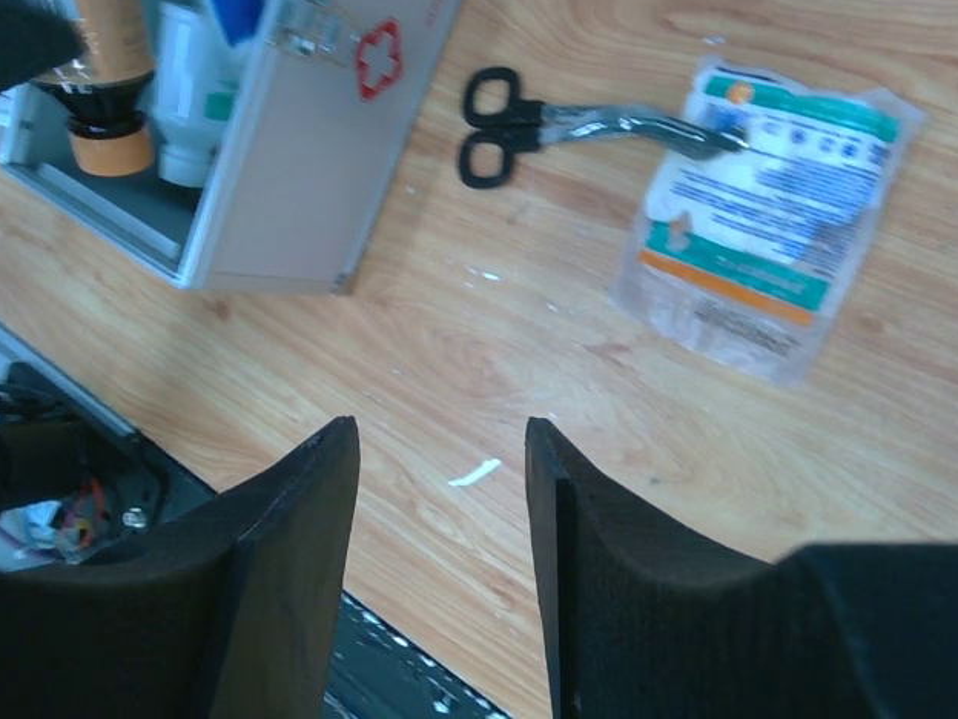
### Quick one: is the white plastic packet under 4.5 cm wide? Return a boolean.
false

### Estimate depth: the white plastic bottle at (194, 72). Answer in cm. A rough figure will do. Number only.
37

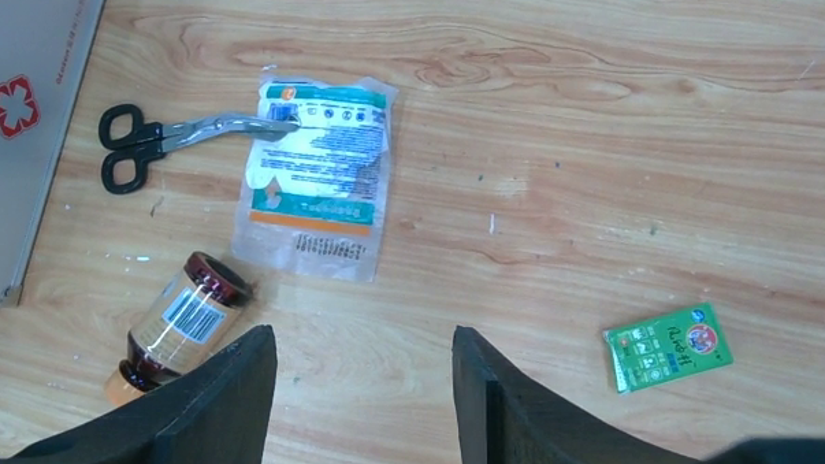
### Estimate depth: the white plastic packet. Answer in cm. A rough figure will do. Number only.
37

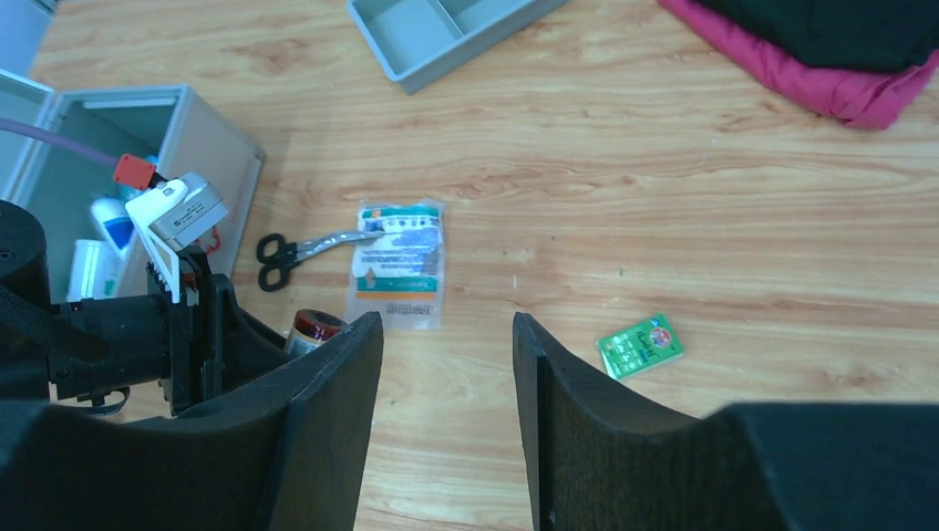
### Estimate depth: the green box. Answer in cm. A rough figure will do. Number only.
37

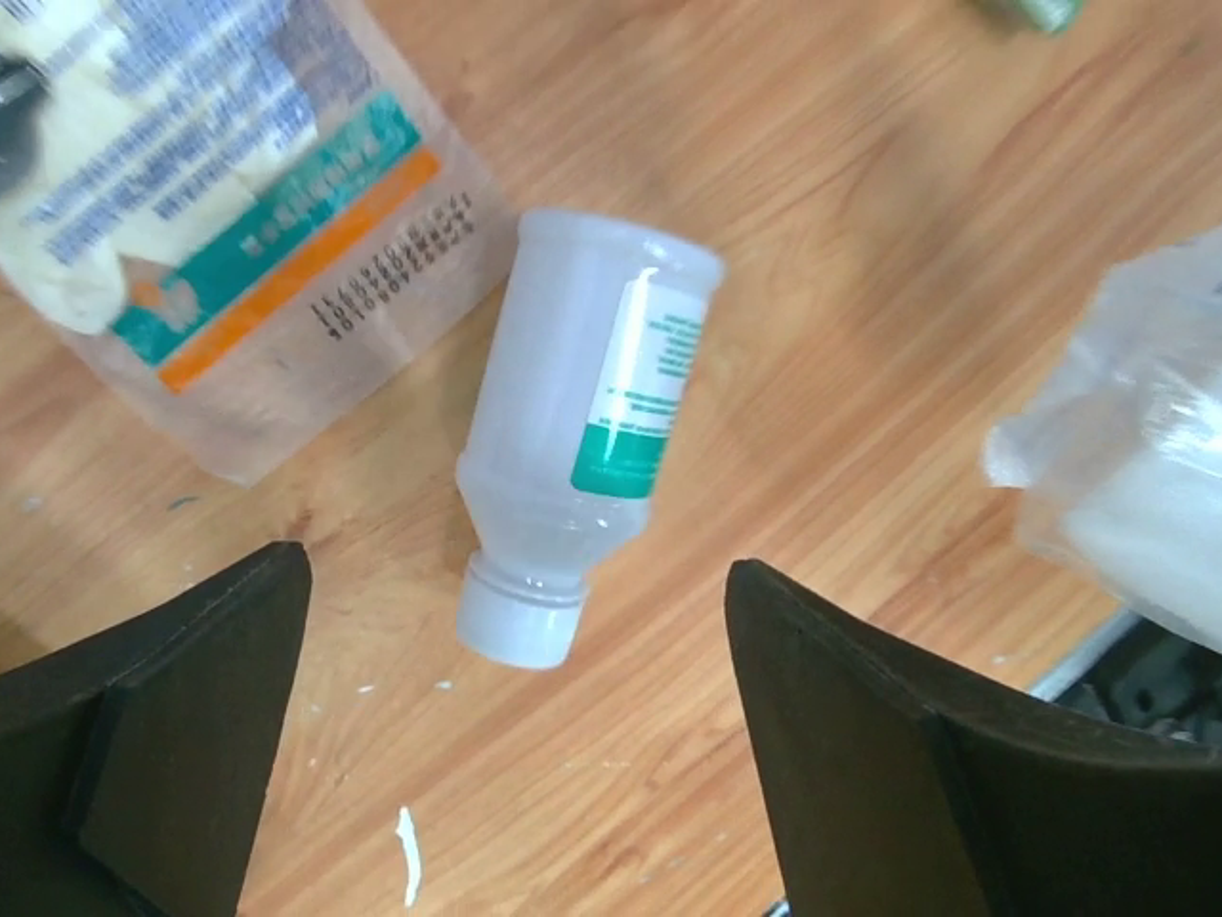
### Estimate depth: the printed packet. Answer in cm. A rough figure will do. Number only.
18

